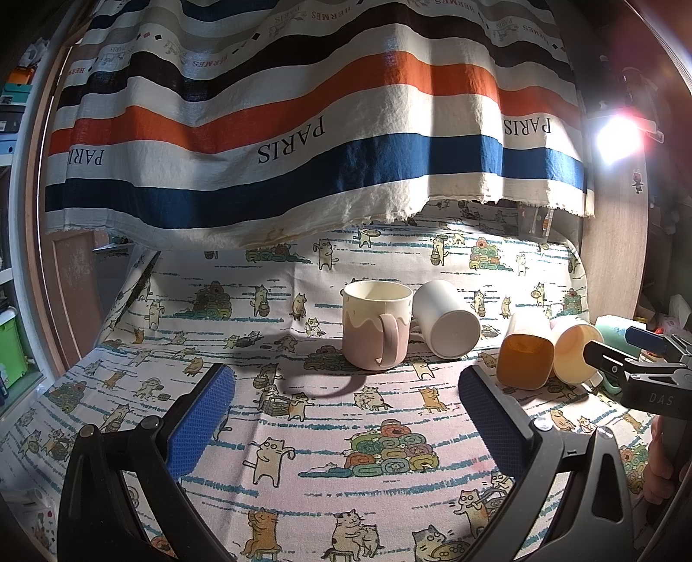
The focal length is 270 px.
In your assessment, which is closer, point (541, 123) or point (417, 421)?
point (417, 421)

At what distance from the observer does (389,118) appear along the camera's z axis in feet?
0.948

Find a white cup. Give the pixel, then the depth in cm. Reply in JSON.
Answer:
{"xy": [444, 319], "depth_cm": 30.6}

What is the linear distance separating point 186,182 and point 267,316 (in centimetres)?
25.4

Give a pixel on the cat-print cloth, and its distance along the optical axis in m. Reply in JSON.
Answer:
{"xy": [329, 432], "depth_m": 0.210}

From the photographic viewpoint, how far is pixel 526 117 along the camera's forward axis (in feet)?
1.174

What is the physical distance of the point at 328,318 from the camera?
42.8cm

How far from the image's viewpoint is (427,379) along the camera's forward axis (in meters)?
0.286

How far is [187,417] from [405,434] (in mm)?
192

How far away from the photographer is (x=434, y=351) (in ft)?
1.050

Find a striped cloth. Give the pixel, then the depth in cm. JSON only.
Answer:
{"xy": [302, 129], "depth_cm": 34.0}

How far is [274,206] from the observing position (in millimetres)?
349

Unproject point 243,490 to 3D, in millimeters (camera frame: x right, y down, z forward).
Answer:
(-74, 146, 141)

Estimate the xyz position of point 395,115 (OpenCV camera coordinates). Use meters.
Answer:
(0.065, -0.225, 0.288)

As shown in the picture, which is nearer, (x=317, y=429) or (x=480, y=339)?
(x=317, y=429)

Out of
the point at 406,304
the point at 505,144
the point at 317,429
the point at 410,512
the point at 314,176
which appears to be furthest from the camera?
the point at 505,144

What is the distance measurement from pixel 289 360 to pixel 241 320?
5.50 inches

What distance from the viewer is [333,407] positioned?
0.243 metres

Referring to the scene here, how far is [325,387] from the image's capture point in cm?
27.4

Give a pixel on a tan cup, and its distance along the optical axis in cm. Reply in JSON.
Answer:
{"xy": [525, 356], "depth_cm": 24.1}

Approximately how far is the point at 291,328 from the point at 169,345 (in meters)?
0.206
